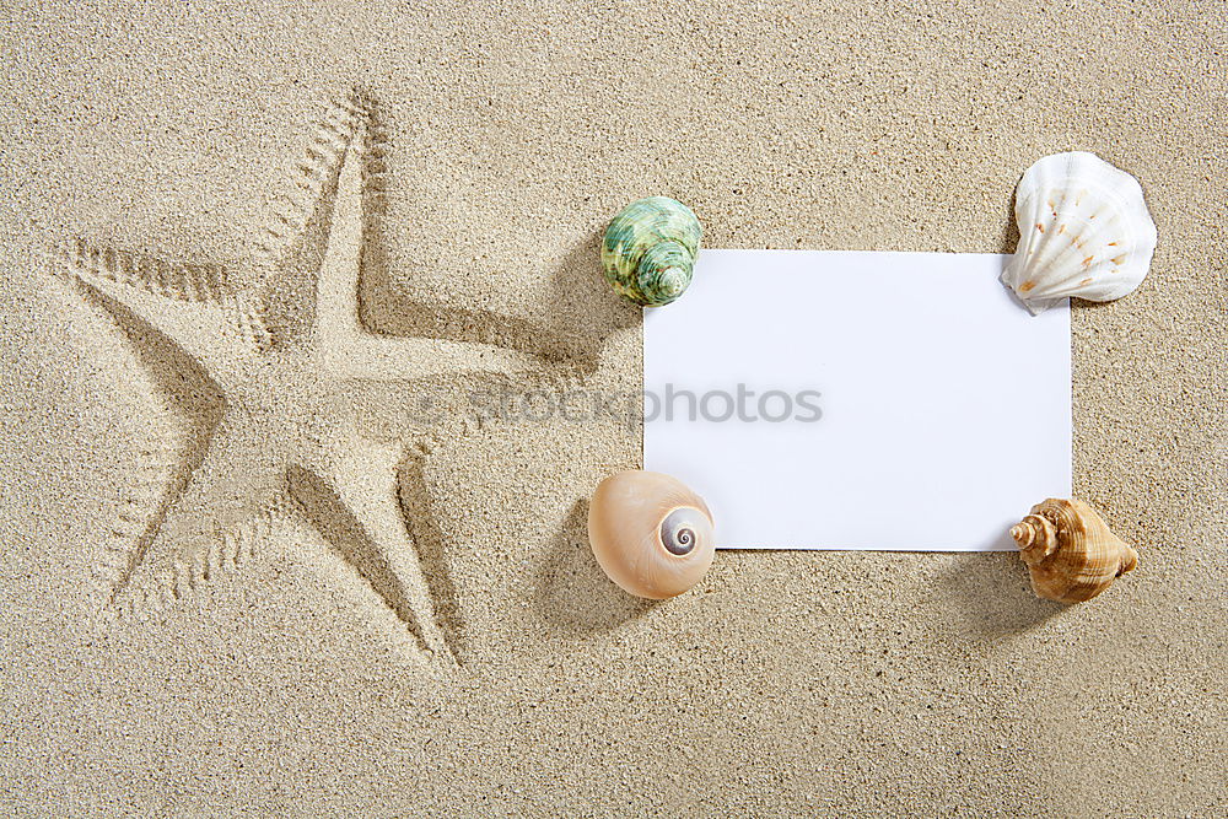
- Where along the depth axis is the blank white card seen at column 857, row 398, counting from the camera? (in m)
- The depth is 0.305 meters.
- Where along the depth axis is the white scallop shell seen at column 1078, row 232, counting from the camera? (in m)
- The depth is 0.296 meters.
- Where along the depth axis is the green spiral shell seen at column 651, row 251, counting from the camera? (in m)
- The depth is 0.278 meters.
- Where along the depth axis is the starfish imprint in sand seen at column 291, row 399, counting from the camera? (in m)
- The depth is 0.293 meters.
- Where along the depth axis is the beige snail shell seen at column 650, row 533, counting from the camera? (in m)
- The depth is 0.277 meters.
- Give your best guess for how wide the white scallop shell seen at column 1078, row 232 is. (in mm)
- Around 50 millimeters across.
